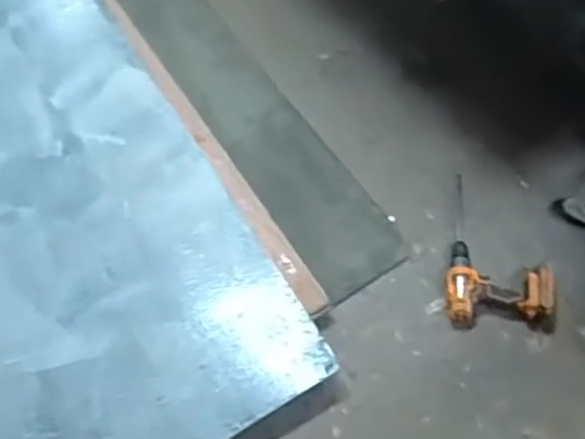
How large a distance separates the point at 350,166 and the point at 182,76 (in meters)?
0.53

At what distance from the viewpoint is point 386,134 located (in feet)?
6.02

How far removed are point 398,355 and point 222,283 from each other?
16.34 inches

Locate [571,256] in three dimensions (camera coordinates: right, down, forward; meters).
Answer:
(0.633, 0.084, 1.559)

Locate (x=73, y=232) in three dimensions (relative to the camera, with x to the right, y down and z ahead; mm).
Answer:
(-509, 31, 1645)

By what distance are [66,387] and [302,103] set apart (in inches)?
37.10

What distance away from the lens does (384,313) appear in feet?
5.05

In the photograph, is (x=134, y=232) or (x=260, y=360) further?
(x=134, y=232)

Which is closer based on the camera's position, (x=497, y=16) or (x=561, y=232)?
(x=561, y=232)

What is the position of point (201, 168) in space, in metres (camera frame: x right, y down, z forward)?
(-0.220, -0.122, 1.691)

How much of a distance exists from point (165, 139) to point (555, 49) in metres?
1.01

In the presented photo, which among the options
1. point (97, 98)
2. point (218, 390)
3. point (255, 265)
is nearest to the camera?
point (218, 390)

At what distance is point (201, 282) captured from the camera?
1550 mm

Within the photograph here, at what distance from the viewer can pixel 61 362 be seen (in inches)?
58.18

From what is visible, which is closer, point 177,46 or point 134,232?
point 134,232

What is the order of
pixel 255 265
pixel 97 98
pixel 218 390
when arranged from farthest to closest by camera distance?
pixel 97 98 > pixel 255 265 > pixel 218 390

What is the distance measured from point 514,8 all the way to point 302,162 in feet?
2.31

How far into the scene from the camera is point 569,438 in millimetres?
1398

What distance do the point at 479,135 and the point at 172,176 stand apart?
779 millimetres

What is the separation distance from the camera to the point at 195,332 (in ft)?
4.87

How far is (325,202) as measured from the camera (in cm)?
166.6

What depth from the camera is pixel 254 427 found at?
139.6 cm

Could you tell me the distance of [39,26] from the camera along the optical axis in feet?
6.58
